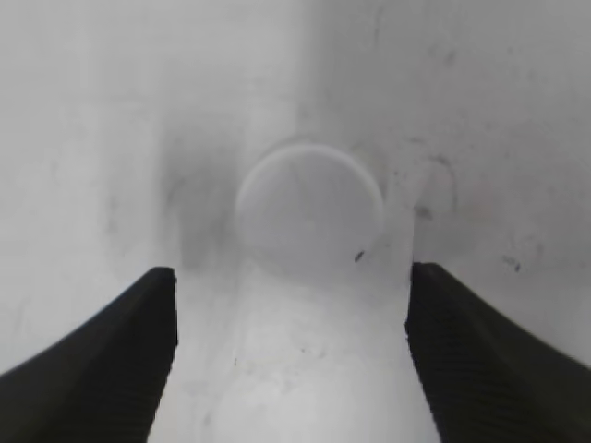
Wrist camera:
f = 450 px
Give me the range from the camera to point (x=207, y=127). roughly 11.0 centimeters
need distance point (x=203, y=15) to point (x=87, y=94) roughly 3.5 centimeters
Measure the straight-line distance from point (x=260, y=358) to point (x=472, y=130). roughly 8.1 centimeters
